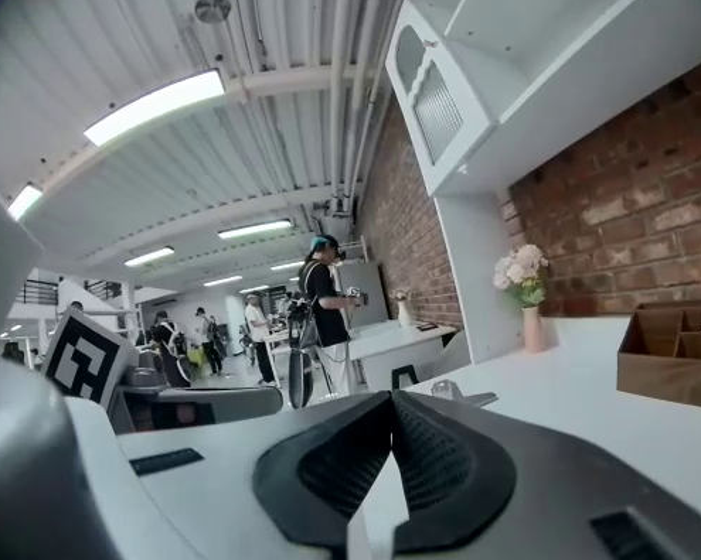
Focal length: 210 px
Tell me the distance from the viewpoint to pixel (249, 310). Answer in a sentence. From the lens, pixel (249, 310) is about 337.8 centimetres away.
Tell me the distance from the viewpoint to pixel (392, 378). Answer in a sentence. From the lens, pixel (392, 378) is about 101.8 centimetres away.
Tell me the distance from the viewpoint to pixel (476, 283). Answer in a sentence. From the lens, pixel (476, 283) is about 54.1 centimetres away.
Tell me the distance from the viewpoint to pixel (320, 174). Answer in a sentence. From the lens, pixel (320, 174) is about 299.2 centimetres away.
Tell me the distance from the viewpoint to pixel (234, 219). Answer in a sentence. From the lens, pixel (234, 219) is about 346.5 centimetres away.
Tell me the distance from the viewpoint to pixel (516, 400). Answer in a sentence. From the lens, pixel (516, 400) is about 29.1 centimetres away.
